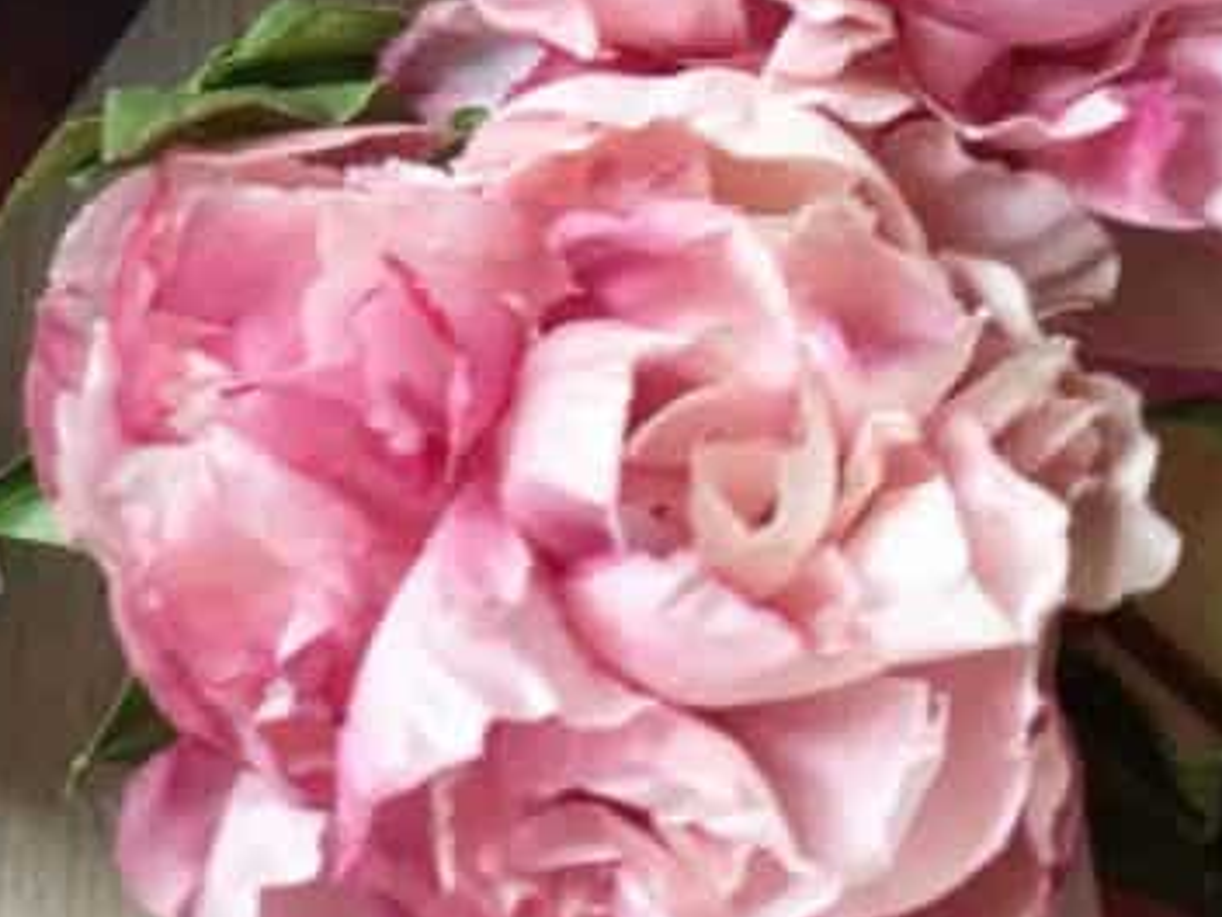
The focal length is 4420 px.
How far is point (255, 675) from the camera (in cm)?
52.2
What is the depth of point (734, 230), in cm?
51.7
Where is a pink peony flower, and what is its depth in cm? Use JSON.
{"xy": [581, 595], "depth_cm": 51.9}
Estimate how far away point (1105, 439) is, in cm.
51.9
